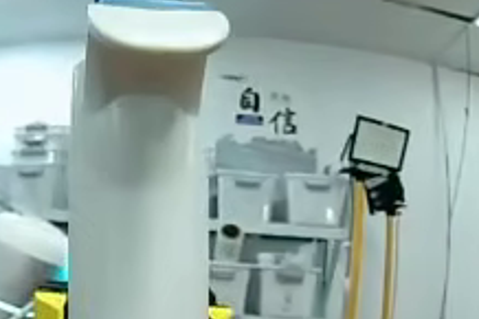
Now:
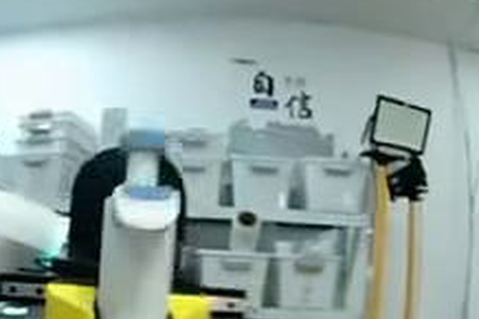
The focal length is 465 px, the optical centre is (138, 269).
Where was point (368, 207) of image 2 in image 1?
[346, 221]
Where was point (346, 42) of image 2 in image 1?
[331, 60]
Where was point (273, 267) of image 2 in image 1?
[255, 277]
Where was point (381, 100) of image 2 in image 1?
[360, 119]
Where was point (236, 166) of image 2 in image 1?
[221, 180]
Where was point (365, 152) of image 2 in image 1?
[345, 169]
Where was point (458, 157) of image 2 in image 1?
[437, 172]
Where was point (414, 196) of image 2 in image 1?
[392, 211]
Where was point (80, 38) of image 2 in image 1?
[74, 52]
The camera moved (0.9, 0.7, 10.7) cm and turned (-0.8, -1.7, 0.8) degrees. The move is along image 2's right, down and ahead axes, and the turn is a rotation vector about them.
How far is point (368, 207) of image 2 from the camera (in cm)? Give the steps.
Match in image 1: (346, 221)
Lens distortion: too large to triangulate
Estimated depth ~ 182.6 cm
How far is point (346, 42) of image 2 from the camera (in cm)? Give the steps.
Match in image 1: (331, 60)
Lens distortion: too large to triangulate
Estimated depth ~ 235.5 cm
